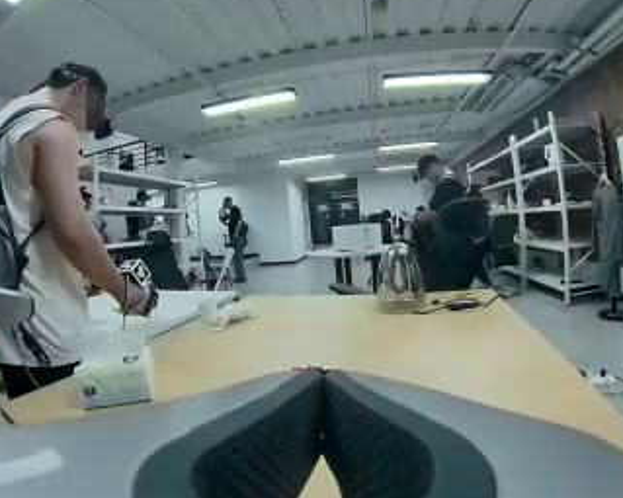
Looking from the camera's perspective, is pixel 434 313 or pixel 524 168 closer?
pixel 434 313

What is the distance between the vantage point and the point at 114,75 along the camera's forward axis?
260.4 cm

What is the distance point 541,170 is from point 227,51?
3.558 meters

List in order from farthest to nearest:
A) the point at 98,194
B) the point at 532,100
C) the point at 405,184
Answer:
the point at 405,184 → the point at 532,100 → the point at 98,194

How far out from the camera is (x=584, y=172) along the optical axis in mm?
2549

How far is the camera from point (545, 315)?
2344 mm

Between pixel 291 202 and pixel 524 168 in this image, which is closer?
pixel 524 168

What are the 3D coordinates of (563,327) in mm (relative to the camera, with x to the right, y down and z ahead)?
(2129, 706, 2011)

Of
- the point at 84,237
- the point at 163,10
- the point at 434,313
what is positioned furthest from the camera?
the point at 163,10

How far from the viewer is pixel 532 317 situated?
239.5 cm

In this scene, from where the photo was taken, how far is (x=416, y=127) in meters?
4.662

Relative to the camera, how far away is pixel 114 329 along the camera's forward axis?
2.833 ft

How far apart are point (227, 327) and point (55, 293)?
485mm

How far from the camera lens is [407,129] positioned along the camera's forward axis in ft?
15.363

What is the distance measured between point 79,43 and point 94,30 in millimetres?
284

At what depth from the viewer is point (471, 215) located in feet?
3.528

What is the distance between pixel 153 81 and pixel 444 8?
10.344ft

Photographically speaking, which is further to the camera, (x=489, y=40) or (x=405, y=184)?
(x=405, y=184)

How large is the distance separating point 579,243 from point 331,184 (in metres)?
4.069

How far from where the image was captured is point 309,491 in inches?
11.10

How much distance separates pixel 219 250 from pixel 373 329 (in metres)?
5.077

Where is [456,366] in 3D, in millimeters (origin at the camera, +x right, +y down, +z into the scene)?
(273, 228, 513)

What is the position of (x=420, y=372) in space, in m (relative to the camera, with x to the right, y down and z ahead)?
(0.202, 0.234, 0.516)
